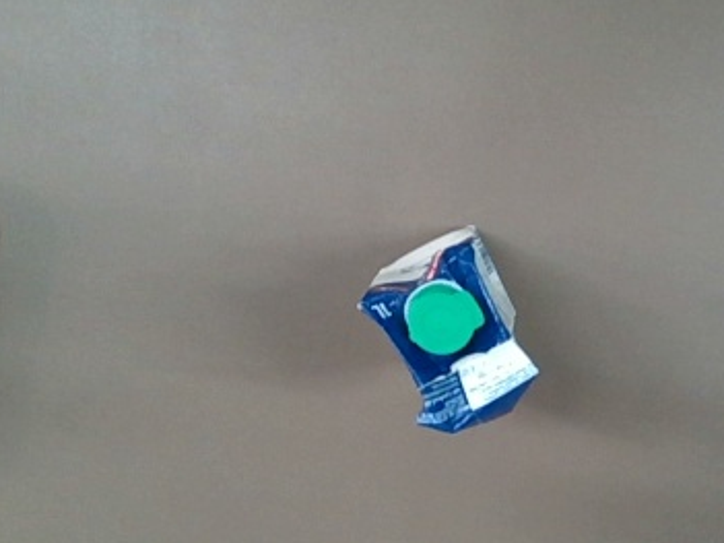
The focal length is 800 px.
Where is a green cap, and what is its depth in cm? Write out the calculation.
Location: (444, 316)
Opposite edges: (415, 290), (467, 343)
Size in pixels = sqrt((467 - 415)^2 + (343 - 290)^2) = 74 px
True size: about 3.5 cm
Depth = focal length * true size / size in pixels = 800 * 3.5 / 74 = 37.8 cm
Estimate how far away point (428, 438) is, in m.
0.579
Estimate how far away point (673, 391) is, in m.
0.568
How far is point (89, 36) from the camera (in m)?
0.557
